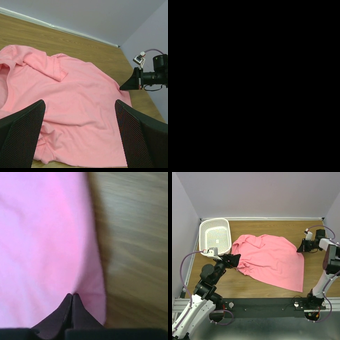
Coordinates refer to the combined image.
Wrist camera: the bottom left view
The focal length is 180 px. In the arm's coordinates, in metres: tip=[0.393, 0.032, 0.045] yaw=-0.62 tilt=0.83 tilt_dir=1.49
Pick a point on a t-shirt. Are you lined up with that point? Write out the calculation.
T-shirt: at (10, 241)
Going straight down, the gripper lands at: (83, 291)
Error right in the picture ~ -0.098 m
Error up in the picture ~ 0.046 m
Picture right, in the arm's axes = (cos(yaw), sin(yaw)) = (cos(-0.62), sin(-0.62)) = (0.814, -0.581)
Picture up, in the arm's axes = (-sin(yaw), cos(yaw)) = (0.581, 0.814)
Move = error right * picture right + error up * picture up = -0.098 * (0.814, -0.581) + 0.046 * (0.581, 0.814) = (-0.053, 0.094) m
Target = tip + move = (0.393, 0.032) + (-0.053, 0.094) = (0.340, 0.126) m
Length of the move = sqrt((-0.053)**2 + 0.094**2) = 0.108 m
Lined up (within 0.02 m)? 0.108 >= 0.02, so no
